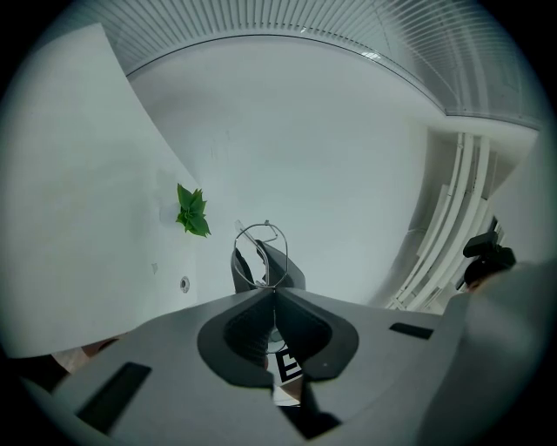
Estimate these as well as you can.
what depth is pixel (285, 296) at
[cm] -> 9cm
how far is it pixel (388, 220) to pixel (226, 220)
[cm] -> 64cm
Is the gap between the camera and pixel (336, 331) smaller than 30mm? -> no
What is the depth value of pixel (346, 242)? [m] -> 0.46m
